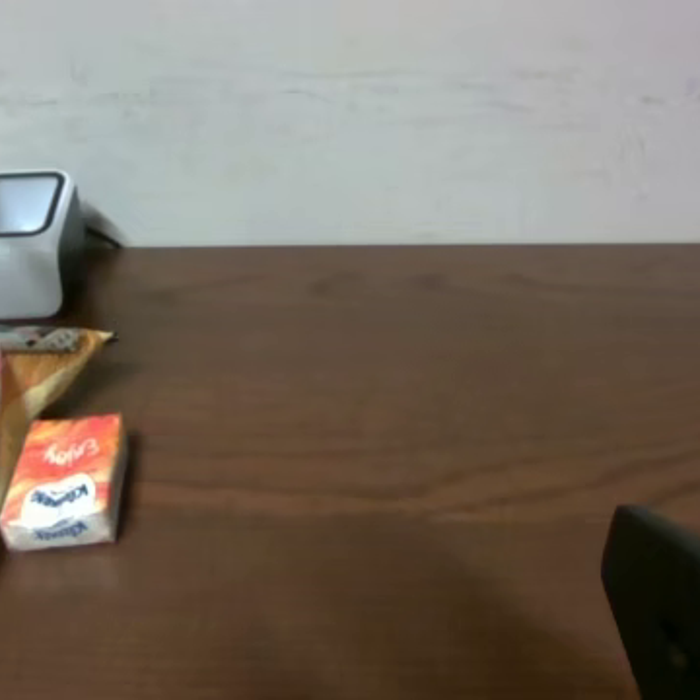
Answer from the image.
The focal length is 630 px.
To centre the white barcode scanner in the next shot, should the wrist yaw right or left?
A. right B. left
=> B.
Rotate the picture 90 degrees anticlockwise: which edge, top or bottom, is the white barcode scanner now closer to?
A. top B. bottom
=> B.
